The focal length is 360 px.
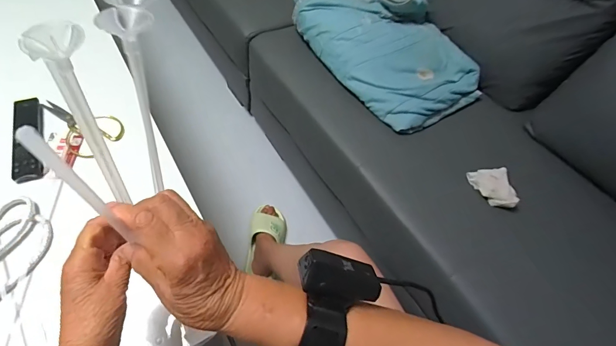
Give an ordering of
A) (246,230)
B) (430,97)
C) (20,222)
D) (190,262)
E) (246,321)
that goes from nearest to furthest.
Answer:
(190,262)
(246,321)
(20,222)
(430,97)
(246,230)

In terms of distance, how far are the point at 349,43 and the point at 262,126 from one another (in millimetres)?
432

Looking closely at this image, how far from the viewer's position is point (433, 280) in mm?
706

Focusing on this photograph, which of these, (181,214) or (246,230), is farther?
(246,230)

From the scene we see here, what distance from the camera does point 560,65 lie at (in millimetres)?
841

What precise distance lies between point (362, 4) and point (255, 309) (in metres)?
0.86

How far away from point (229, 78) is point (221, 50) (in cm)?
10.2

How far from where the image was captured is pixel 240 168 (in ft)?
3.93

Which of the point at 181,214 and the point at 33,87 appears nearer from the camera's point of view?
the point at 181,214

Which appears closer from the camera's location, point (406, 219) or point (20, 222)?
point (20, 222)

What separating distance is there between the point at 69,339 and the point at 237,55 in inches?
38.12

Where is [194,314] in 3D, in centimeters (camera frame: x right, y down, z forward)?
(-9.2, 11.3, 28.0)

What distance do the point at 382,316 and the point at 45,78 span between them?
2.510ft

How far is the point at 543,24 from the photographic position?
0.80 meters

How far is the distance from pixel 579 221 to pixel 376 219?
44.6 cm

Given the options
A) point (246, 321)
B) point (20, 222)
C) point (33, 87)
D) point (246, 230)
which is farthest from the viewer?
point (246, 230)

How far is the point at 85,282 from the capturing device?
273 mm

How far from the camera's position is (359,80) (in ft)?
2.81

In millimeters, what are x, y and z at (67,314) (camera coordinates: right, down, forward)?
(-192, 113, 266)

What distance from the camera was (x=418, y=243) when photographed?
70.8 centimetres

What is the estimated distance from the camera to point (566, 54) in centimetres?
82.0

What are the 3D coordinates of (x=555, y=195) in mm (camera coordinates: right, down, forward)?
(553, 50, 870)

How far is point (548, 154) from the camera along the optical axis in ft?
2.80
